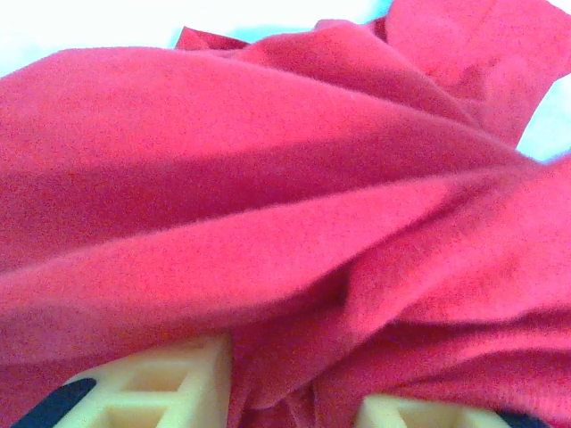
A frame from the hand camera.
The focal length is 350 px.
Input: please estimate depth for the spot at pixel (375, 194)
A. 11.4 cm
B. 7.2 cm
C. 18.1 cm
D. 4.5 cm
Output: B
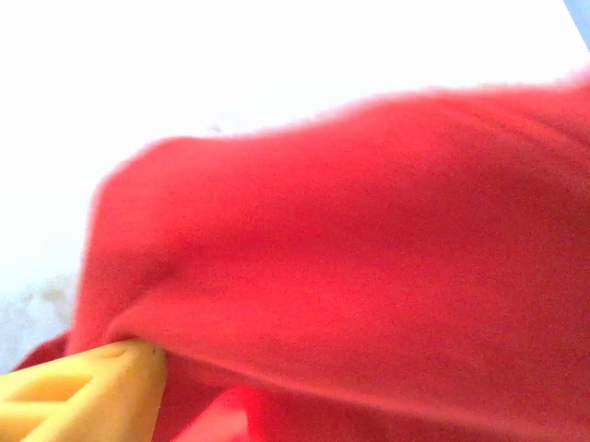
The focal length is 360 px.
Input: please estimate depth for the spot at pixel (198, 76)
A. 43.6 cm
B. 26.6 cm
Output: B
